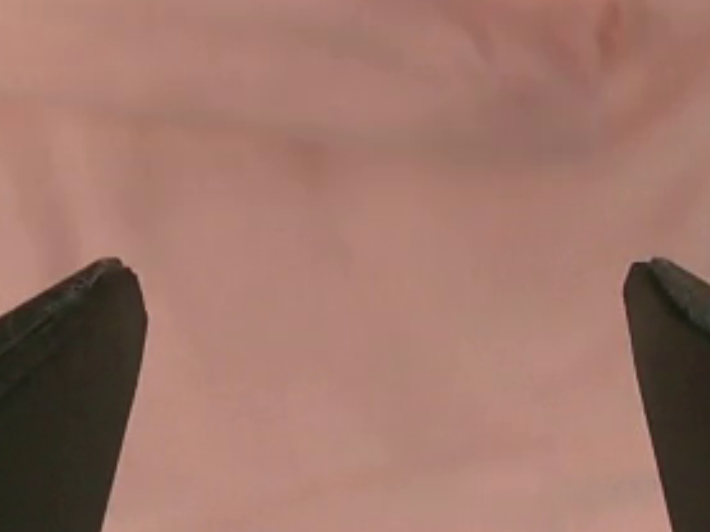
Prompt: If you stretched a string from the point at (80,286) straight to the point at (288,19), how long would it be? Measure in mm.
Response: 128

Prompt: Which is nearest the camera out of the point at (288,19) and the point at (408,482)?
Response: point at (288,19)

Prompt: I need to know which of the point at (80,286) and the point at (670,225) is farther from the camera.
Response: point at (670,225)

Prompt: From this vantage point, how far off is the point at (187,220)? Measure in mm.
Response: 261

Prompt: I want to know how far the point at (327,337) is from the camera. Measure in mm.
Response: 271

Prompt: What distance is the point at (19,47) from the camera at? Measure in mm.
Response: 248

